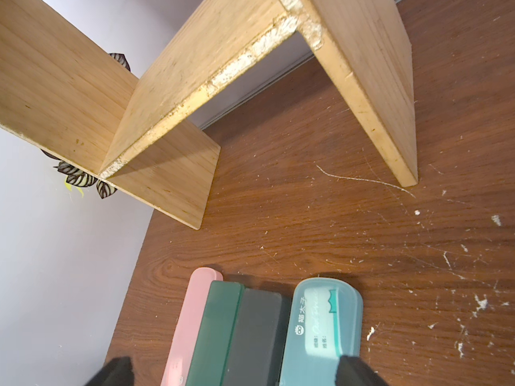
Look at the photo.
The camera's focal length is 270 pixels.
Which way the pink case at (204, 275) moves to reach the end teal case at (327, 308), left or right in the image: right.
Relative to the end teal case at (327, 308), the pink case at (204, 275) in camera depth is farther.
